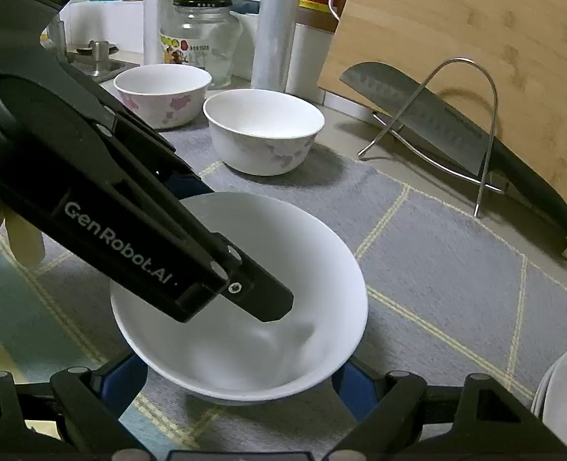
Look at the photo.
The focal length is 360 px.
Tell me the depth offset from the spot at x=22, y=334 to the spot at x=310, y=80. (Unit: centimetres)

32.5

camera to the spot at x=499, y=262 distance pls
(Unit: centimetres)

31.0

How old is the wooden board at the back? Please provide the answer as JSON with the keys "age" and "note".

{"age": null, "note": "The age of the board cannot be determined from the photo."}

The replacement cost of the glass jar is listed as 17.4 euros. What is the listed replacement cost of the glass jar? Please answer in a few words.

17.4 euros.

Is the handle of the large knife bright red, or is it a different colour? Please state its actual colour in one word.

Black.

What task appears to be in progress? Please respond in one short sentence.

The gripper appears to be grasping or handling a white bowl.

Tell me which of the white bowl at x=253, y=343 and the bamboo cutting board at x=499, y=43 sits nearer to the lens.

white bowl

